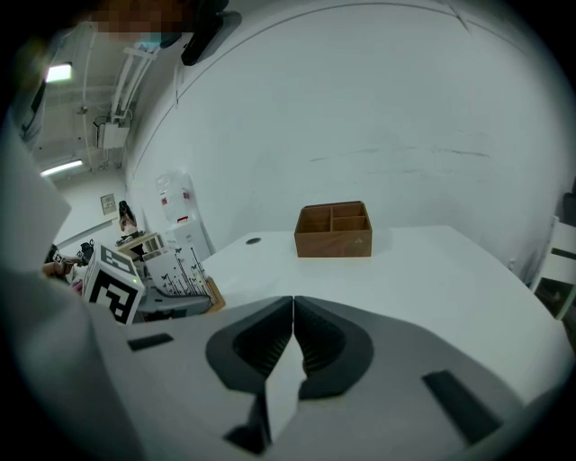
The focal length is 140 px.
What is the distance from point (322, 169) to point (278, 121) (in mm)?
376

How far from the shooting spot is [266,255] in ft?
1.43

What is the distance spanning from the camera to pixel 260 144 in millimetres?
724

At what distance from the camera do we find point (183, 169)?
107.1 centimetres

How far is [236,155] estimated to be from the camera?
80.6cm

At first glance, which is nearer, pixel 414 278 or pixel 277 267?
pixel 414 278

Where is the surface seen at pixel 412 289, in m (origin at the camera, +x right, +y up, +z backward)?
(0.227, -0.111, -0.193)

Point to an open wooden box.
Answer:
(333,230)

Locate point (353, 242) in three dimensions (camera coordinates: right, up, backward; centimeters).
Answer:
(15.5, -3.2, -32.2)

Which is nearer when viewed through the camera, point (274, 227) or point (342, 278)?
point (342, 278)

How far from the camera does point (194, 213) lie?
1.16 meters

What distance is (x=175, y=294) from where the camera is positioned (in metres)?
0.19

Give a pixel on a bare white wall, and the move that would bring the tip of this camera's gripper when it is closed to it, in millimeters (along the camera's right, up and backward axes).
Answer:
(378, 116), offset (416, 584, -356)

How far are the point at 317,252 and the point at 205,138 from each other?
1.18m

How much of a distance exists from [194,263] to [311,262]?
269mm

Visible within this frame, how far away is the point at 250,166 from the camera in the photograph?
2.609 feet

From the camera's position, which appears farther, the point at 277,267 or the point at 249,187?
the point at 249,187

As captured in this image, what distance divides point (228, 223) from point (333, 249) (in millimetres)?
932

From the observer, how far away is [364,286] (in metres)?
0.24
